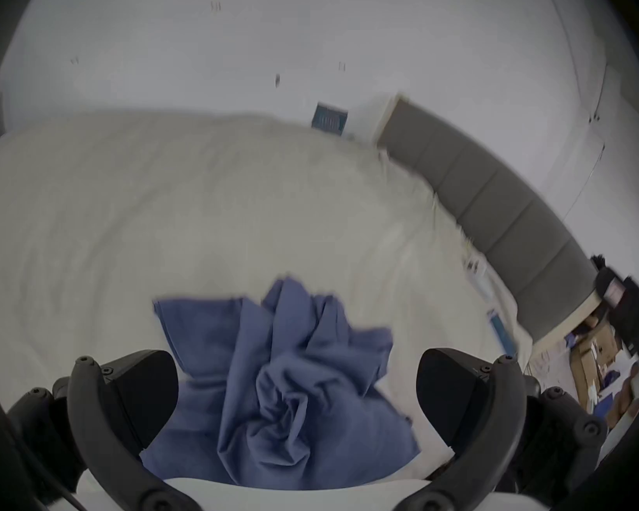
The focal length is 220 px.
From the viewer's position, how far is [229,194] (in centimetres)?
38.5

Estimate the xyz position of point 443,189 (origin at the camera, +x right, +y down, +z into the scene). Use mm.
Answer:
(465, -235, 721)

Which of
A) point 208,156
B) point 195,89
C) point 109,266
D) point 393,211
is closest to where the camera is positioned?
point 109,266

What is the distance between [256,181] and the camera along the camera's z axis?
17.55 inches

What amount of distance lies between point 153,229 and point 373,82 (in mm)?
1161

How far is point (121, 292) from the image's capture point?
19.8 centimetres

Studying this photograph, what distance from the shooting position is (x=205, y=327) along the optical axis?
22.0 centimetres

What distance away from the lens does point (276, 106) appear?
84.7cm

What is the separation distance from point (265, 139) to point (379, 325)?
0.615 m

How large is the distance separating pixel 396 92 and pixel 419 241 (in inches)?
34.99

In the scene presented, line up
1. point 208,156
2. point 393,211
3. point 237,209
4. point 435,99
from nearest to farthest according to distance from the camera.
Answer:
point 237,209 → point 208,156 → point 393,211 → point 435,99

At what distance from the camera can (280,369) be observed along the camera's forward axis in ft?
0.617

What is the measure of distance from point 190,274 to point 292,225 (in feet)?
0.666

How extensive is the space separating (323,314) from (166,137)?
599 millimetres

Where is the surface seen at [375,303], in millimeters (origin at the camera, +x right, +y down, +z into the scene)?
(94, 80, 361)

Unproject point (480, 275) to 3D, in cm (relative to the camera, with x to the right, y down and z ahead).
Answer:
(45.3, 6.3, 51.9)

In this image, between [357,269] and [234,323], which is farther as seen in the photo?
[357,269]

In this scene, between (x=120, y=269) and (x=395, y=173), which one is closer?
(x=120, y=269)

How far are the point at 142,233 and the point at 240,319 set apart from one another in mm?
204

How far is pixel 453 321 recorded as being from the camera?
40.8 cm

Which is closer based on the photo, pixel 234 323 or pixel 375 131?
pixel 234 323

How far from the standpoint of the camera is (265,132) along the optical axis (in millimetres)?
669

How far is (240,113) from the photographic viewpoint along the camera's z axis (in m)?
0.803
